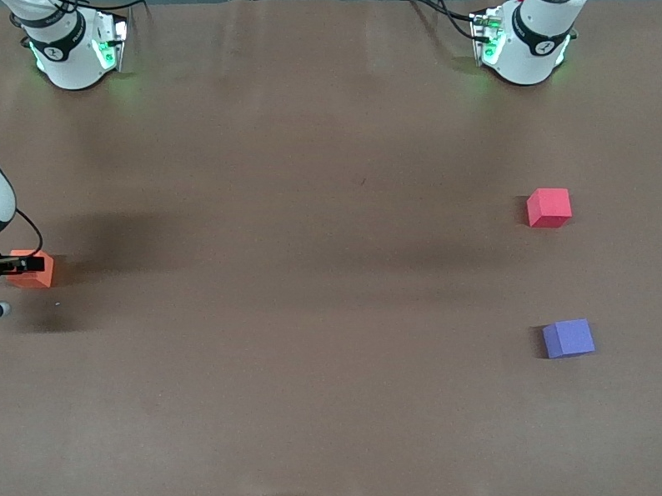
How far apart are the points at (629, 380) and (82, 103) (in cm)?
129.8
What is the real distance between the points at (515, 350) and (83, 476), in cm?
84.0
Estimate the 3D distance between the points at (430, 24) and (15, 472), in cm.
132.0
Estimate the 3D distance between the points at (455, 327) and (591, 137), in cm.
55.7
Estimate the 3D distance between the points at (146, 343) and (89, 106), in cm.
58.8
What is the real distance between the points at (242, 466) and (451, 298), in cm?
51.4
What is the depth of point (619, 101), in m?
1.26
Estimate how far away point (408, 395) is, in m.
1.03
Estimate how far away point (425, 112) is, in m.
1.26
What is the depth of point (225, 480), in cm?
99.0
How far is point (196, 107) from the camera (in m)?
1.27
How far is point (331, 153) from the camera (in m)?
1.22
